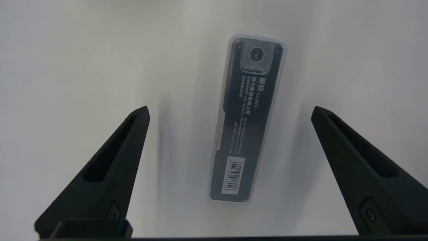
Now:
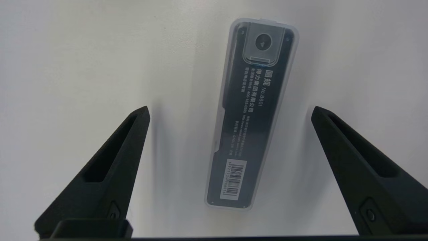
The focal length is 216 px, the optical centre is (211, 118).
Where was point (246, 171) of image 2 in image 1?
[245, 168]
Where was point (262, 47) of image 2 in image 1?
[256, 58]
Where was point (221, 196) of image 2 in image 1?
[223, 191]
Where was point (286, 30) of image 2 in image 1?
[276, 44]
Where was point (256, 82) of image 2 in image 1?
[252, 88]
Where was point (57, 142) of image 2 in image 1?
[70, 147]
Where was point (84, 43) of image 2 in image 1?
[98, 56]
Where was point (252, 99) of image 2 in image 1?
[249, 102]
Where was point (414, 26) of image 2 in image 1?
[381, 40]
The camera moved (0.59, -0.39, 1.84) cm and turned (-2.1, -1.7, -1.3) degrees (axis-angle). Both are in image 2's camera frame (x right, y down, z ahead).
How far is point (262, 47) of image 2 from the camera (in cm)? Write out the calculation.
Same point in image 1: (256, 58)
Lens distortion: small
Corrected for the turn = (256, 58) rotated by (2.1, 1.7, 1.3) degrees = (265, 50)
Parallax in x = 265 - 262 = 3 px, too small to triangulate
Depth by eye ~ 11.7 cm
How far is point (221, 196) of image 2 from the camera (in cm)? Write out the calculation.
Same point in image 1: (223, 191)
Lens distortion: small
Corrected for the turn = (223, 191) rotated by (2.1, 1.7, 1.3) degrees = (228, 183)
Parallax in y = 183 - 196 = -13 px
Pixels from centre = 183 - 118 = 65 px
Depth = (focal length * move down - pixels from centre * move ahead) / parallax = (216 * (-0.39) - 65 * 1.84) / (-13) = (-84.24 - 119.6) / (-13) = -203.84 / (-13) = 15.7 cm
